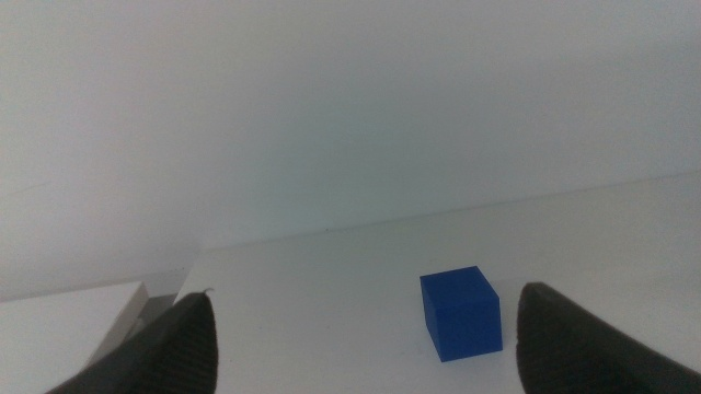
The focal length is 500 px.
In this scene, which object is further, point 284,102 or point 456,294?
point 284,102

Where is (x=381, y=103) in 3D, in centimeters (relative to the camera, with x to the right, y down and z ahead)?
(3.8, -11.2, 59.4)

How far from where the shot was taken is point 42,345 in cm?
50.0

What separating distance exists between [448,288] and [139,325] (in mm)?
364

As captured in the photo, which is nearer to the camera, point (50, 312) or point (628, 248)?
point (628, 248)

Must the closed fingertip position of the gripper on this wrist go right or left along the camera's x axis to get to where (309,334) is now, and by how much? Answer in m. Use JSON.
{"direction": "left", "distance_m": 0.042}

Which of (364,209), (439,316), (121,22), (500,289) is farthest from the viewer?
(364,209)

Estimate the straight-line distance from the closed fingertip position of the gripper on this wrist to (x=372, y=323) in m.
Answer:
0.349

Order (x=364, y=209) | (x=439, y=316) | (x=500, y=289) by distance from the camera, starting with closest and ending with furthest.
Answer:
1. (x=439, y=316)
2. (x=500, y=289)
3. (x=364, y=209)

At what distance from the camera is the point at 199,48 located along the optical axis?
22.24 inches

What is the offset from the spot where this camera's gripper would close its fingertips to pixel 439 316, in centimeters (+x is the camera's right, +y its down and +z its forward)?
(6.4, 5.9, 25.5)

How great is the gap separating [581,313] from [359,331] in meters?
0.367

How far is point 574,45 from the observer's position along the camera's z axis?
57.7cm

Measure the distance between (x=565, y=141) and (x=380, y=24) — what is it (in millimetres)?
272

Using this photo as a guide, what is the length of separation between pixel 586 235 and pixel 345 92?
31.3 centimetres

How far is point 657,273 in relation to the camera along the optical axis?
0.457 m

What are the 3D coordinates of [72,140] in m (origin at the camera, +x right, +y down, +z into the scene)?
(-0.333, -0.068, 0.599)

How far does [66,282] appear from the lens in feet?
2.202

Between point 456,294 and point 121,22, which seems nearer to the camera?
point 456,294

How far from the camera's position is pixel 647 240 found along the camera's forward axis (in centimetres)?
51.1

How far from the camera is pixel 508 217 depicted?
60.7 centimetres

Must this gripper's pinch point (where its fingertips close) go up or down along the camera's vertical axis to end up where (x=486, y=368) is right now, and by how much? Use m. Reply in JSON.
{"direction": "down", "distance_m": 0.101}

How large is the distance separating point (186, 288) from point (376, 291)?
0.227m

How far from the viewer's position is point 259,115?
1.953 ft

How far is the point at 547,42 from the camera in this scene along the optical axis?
1.885 feet

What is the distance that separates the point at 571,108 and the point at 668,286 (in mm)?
251

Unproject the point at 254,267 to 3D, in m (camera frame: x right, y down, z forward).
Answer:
(-0.114, 0.085, 0.596)
